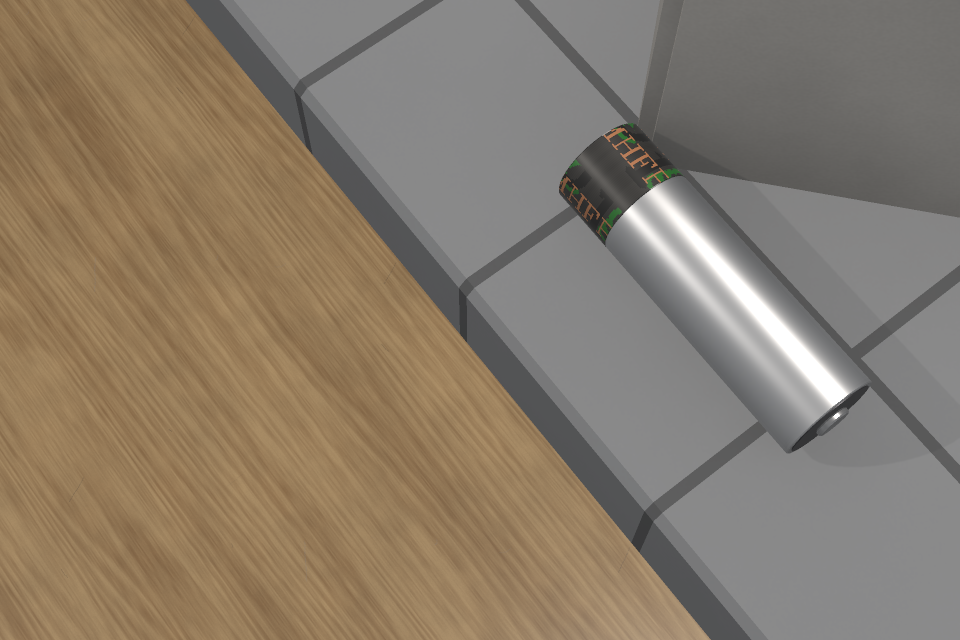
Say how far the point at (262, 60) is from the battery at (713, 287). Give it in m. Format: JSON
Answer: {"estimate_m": 0.118}
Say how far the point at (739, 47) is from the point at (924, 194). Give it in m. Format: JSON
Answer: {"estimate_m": 0.061}
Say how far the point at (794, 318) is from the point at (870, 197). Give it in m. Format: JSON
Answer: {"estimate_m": 0.045}
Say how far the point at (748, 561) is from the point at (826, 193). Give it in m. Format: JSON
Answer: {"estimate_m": 0.081}
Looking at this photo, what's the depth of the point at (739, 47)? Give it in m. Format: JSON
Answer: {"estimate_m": 0.267}
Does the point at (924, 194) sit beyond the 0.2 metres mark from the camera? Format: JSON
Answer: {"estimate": true}
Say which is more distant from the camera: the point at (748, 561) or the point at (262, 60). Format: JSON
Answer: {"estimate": "point at (262, 60)"}
